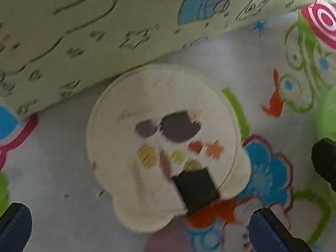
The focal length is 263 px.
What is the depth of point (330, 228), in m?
0.120
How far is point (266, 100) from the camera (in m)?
0.136
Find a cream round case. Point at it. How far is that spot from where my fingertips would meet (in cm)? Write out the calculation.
Where the fingertips would meet: pixel (138, 199), depth ≈ 13.1 cm
Cream round case: pixel (165, 148), depth ≈ 11.5 cm
Ahead = object depth - fingertip depth = 11.5 - 13.1 = -1.6 cm
Right of the fingertips ≈ 1.2 cm
Down from the fingertips ≈ -2.7 cm
Straight-line distance = √(ahead² + right² + down²) = √((-1.6)² + 1.2² + (-2.7)²) = 3.4 cm
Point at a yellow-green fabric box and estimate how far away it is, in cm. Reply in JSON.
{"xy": [92, 3], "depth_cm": 6.9}
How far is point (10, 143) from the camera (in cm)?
12.6
